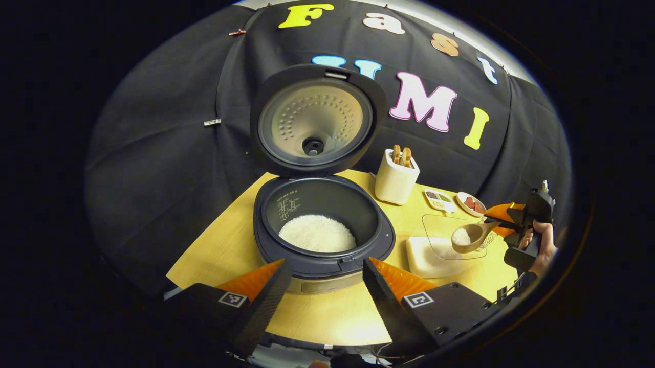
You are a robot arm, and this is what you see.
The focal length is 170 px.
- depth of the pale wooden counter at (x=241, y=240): 0.35 m
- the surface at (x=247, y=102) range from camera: 0.68 m
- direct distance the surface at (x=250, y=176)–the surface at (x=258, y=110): 0.82 m
